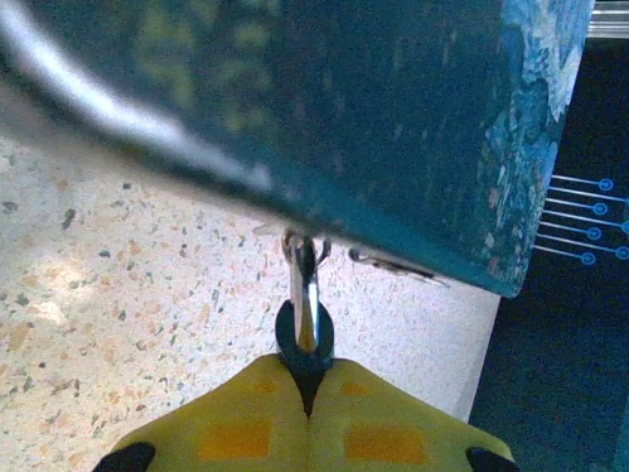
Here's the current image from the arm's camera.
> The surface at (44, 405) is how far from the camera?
10.4 centimetres
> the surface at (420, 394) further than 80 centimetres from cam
No
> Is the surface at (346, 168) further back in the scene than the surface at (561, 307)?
No
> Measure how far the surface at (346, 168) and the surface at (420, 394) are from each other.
38.7 centimetres
